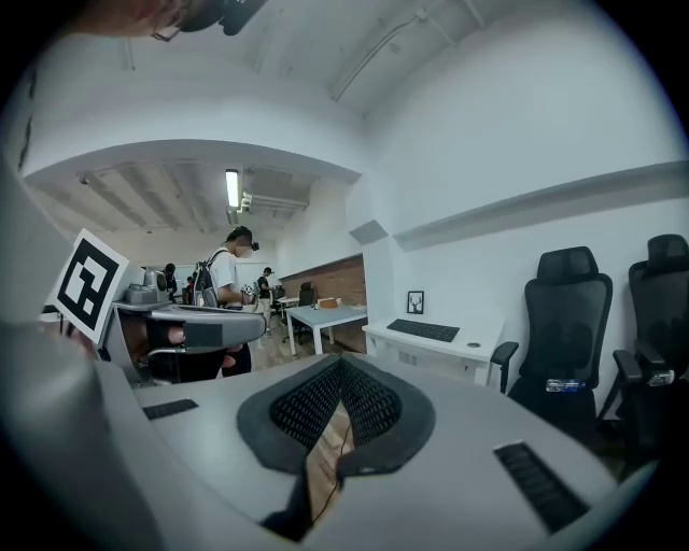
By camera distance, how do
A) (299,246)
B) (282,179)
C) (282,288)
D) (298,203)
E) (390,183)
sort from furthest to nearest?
(282,288) > (299,246) > (298,203) > (282,179) > (390,183)

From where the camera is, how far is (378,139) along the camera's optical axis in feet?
4.70

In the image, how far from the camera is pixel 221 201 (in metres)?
3.00

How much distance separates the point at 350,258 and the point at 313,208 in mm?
1407

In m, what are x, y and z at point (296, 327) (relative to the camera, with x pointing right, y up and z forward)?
(-0.999, -1.132, 3.220)

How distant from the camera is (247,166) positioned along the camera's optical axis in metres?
2.11

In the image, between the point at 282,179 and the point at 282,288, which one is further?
the point at 282,288

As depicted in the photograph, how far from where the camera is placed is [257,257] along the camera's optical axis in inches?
197.16

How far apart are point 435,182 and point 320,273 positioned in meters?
2.50

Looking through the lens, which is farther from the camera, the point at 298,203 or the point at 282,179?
the point at 298,203

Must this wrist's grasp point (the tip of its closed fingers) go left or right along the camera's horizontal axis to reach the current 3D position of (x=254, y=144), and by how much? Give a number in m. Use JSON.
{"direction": "left", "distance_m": 0.653}

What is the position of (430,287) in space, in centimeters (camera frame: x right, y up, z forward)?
(72.5, -12.5, 129.2)

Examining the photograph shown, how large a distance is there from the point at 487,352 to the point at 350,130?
213.2 centimetres

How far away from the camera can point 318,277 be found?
322.3cm

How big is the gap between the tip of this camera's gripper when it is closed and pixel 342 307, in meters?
2.14

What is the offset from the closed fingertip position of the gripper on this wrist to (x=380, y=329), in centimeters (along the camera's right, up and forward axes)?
(24.3, -32.1, 92.5)

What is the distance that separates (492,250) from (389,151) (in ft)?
4.15

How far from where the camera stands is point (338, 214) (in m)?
2.25

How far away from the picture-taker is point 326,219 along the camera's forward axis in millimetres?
2544

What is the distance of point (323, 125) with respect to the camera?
4.080ft

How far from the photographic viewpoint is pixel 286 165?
4.011 ft

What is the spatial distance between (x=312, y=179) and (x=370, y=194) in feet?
6.55

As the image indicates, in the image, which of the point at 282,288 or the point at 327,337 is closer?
the point at 327,337

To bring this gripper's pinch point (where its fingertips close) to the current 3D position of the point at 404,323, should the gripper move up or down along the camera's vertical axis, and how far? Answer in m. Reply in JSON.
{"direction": "down", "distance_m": 0.280}

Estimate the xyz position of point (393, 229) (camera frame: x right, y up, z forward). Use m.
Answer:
(0.433, 0.387, 1.393)

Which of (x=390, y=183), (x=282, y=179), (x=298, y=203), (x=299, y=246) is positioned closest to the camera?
(x=390, y=183)

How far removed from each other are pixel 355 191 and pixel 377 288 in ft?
3.33
